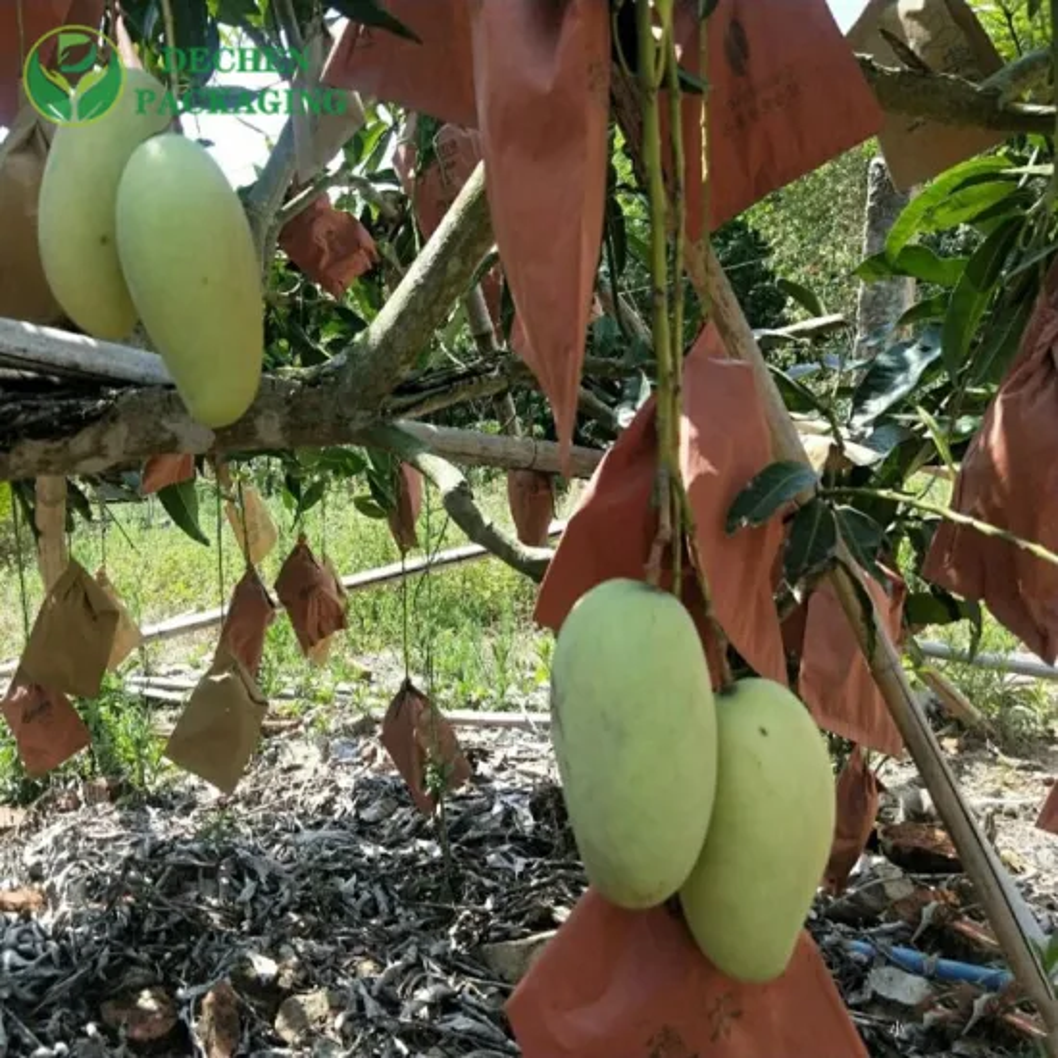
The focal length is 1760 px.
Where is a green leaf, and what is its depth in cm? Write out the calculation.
Pixel: (976, 295)
Edge pixels: (945, 366), (1012, 218)
Apparent size = sqrt((1012 - 945)**2 + (366 - 218)**2) = 162 px
True size ~ 14.1 cm
Depth = focal length * true size / apparent size = 1760 * 14.1 / 162 = 153.2 cm
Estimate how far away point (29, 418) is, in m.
1.495
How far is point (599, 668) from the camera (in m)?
0.905
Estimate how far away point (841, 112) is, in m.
0.981
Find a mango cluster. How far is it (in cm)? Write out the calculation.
Pixel: (689, 780)
Edge pixels: (585, 595), (789, 960)
Apparent size = sqrt((789 - 585)**2 + (960 - 595)**2) = 418 px
True size ~ 21.7 cm
Depth = focal length * true size / apparent size = 1760 * 21.7 / 418 = 91.4 cm
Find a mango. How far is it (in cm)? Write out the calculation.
Pixel: (635, 741)
Edge pixels: (624, 579), (643, 906)
Apparent size = sqrt((643 - 624)**2 + (906 - 579)**2) = 328 px
True size ~ 16.7 cm
Depth = focal length * true size / apparent size = 1760 * 16.7 / 328 = 89.6 cm
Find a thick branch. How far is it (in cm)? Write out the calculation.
Pixel: (464, 503)
Edge pixels: (374, 428), (543, 578)
Apparent size = sqrt((543 - 374)**2 + (578 - 428)**2) = 226 px
True size ~ 22.2 cm
Depth = focal length * true size / apparent size = 1760 * 22.2 / 226 = 172.9 cm
